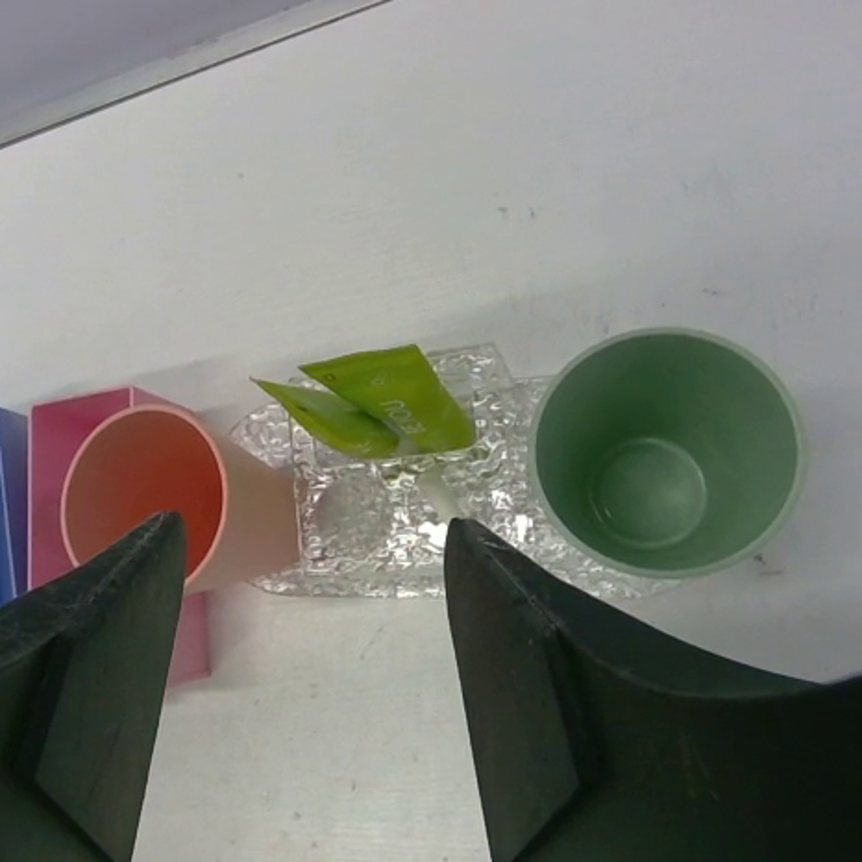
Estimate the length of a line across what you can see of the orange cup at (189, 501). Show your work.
Real size ≈ 12.1 cm
Edges: (69, 470), (297, 530)
Size in the image = √((297 − 69)² + (530 − 470)²) = 236 px
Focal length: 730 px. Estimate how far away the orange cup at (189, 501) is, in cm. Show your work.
Distance = focal length × real size ÷ size in the image = 730 × 12.1 ÷ 236 = 37.4 cm
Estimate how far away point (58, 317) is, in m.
0.526
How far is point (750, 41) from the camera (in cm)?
38.5
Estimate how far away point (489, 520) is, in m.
0.390
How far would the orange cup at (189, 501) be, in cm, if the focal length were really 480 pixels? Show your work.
Distance = focal length × real size ÷ size in the image = 480 × 12.1 ÷ 236 = 24.6 cm
